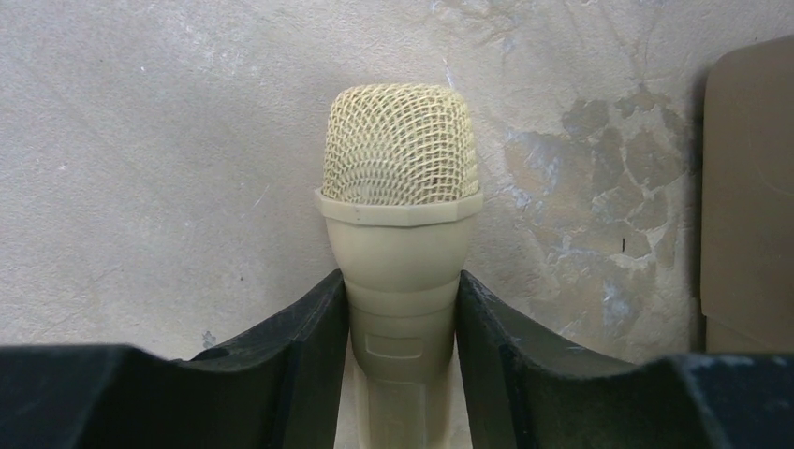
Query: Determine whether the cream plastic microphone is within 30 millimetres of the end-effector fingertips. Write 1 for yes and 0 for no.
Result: 0
